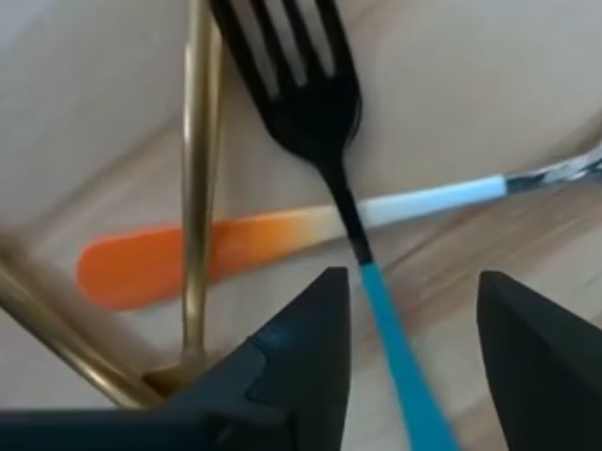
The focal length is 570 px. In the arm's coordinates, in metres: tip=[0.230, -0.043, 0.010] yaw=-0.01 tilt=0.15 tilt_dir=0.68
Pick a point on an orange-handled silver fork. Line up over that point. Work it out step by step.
Orange-handled silver fork: pixel (378, 211)
Where the gripper would land: (398, 255)
Error right in the image ~ -0.005 m
Error up in the image ~ 0.011 m
Image right, in the arm's axes = (cos(yaw), sin(yaw)) = (cos(-0.01), sin(-0.01)) = (1.000, -0.010)
Image up, in the arm's axes = (-sin(yaw), cos(yaw)) = (0.010, 1.000)
Move = error right * image right + error up * image up = -0.005 * (1.000, -0.010) + 0.011 * (0.010, 1.000) = (-0.005, 0.011) m
Target = tip + move = (0.230, -0.043) + (-0.005, 0.011) = (0.225, -0.032) m
Length of the move = sqrt((-0.005)**2 + 0.011**2) = 0.012 m
Already lined up (within 0.02 m)? 0.012 < 0.02, so yes
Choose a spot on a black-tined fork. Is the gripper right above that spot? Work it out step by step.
Black-tined fork: pixel (315, 114)
Where the gripper would land: (398, 255)
Error right in the image ~ -0.018 m
Error up in the image ~ 0.033 m
Image right, in the arm's axes = (cos(yaw), sin(yaw)) = (cos(-0.01), sin(-0.01)) = (1.000, -0.010)
Image up, in the arm's axes = (-sin(yaw), cos(yaw)) = (0.010, 1.000)
Move = error right * image right + error up * image up = -0.018 * (1.000, -0.010) + 0.033 * (0.010, 1.000) = (-0.018, 0.033) m
Target = tip + move = (0.230, -0.043) + (-0.018, 0.033) = (0.212, -0.010) m
Length of the move = sqrt((-0.018)**2 + 0.033**2) = 0.038 m
Lined up (within 0.02 m)? 0.038 >= 0.02, so no
